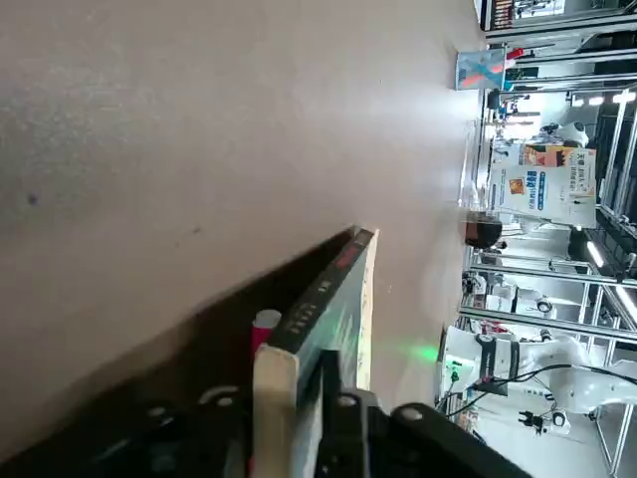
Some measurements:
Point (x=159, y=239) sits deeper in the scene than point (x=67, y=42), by 3.3cm.
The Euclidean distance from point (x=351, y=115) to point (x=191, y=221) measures 17.7cm.
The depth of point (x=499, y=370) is 109.4cm.
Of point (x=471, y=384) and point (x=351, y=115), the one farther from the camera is point (x=471, y=384).
